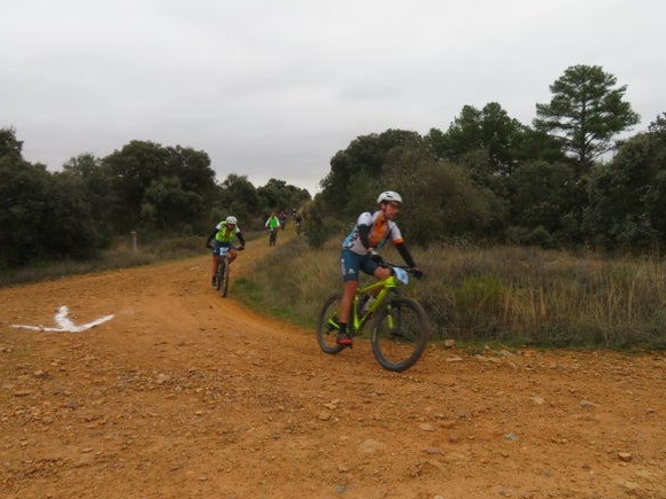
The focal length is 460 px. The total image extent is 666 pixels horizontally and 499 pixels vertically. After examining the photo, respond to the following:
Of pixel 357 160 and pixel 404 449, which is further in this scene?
pixel 357 160

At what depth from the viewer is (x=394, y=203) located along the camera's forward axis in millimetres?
5694

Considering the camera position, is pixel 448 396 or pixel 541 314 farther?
pixel 541 314

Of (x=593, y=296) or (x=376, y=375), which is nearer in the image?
(x=376, y=375)

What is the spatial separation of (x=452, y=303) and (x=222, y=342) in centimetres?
349

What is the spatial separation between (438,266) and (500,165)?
112ft

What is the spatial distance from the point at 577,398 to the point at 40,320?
313 inches

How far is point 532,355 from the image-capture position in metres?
5.96

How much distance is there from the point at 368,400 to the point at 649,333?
430 centimetres

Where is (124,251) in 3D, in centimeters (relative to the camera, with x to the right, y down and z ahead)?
(-1070, 12, 2355)

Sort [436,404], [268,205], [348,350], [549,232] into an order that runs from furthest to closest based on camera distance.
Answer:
1. [268,205]
2. [549,232]
3. [348,350]
4. [436,404]

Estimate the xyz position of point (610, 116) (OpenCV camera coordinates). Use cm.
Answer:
(2105, -1011, 3554)

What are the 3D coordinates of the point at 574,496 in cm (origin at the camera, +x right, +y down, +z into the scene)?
(143, 146, 275)

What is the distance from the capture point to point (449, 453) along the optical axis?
3.31 m

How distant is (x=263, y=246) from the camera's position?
24582 millimetres

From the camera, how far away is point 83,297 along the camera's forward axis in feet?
33.2

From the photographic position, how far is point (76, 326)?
24.1ft

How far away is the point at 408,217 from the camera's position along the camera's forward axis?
17060 mm

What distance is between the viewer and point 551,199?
2638 centimetres

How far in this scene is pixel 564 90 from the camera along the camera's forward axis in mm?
36951

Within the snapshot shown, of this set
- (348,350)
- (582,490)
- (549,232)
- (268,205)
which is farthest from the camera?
(268,205)

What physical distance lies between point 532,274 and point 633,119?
35.2 m

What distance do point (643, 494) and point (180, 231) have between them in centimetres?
3492
